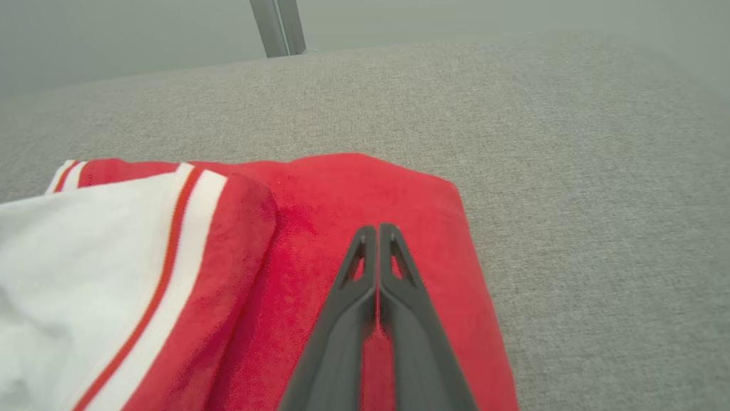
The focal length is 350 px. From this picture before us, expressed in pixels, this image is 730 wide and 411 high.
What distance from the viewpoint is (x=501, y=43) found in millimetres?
340

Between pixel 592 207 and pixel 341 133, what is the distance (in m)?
0.158

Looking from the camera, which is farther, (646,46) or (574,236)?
(646,46)

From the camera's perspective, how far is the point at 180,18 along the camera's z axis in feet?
1.891

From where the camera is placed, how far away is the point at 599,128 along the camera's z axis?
236 mm

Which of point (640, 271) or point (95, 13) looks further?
point (95, 13)

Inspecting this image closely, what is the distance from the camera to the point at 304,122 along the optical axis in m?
0.255

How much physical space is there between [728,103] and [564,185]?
0.200 m

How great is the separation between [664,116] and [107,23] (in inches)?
30.26

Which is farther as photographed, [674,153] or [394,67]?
[394,67]

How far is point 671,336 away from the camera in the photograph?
143 mm

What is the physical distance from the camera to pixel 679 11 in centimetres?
59.3

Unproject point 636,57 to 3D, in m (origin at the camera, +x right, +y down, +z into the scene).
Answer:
(0.249, -0.136, 0.314)

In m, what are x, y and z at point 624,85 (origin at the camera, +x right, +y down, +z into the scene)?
(0.205, -0.095, 0.273)

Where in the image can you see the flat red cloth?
[336, 194]

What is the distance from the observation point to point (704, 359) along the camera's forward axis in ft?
0.448

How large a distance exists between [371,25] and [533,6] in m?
0.279

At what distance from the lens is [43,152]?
0.255 meters
